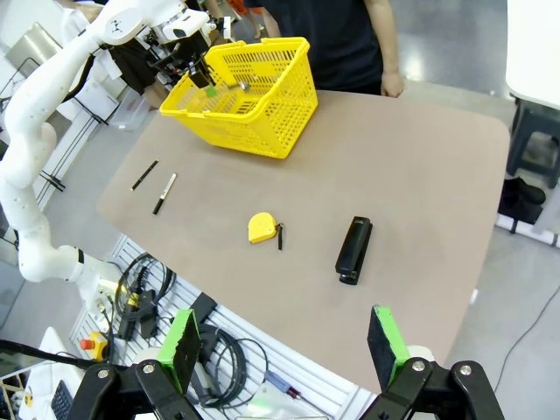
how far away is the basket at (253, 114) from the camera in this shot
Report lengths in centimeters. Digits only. 57.0
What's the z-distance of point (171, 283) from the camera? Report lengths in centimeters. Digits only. 91.3
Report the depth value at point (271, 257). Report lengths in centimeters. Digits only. 63.6
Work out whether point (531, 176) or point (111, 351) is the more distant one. point (531, 176)
